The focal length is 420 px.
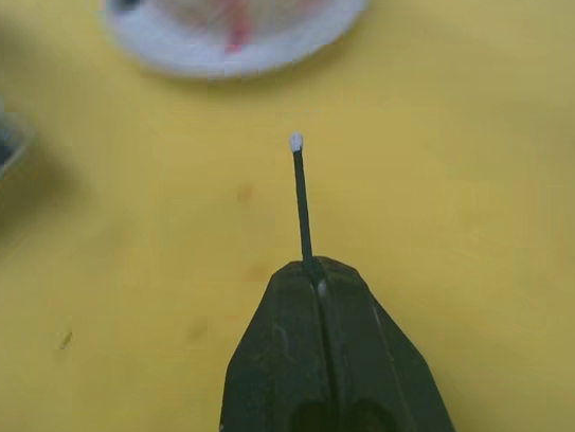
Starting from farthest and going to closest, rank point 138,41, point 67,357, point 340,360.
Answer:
point 138,41, point 67,357, point 340,360

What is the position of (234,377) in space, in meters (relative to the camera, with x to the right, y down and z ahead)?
(-0.008, 0.024, 0.062)

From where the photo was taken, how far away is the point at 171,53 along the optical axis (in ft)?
0.552

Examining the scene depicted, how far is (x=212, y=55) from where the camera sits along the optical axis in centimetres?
16.6

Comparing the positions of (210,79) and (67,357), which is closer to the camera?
(67,357)

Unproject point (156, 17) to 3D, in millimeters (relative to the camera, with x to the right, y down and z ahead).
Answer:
(-56, -85, 177)

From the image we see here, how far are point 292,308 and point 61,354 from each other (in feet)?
0.270

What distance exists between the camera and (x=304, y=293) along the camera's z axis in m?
0.076

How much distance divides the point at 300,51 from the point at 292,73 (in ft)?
0.037

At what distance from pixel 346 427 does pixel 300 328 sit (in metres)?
0.016

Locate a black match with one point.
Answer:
(303, 198)

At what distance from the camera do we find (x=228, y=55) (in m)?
0.166

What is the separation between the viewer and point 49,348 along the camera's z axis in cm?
11.7

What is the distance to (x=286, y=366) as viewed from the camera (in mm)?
62

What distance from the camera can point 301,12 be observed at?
0.561ft

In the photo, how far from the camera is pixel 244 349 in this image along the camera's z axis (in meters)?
0.066
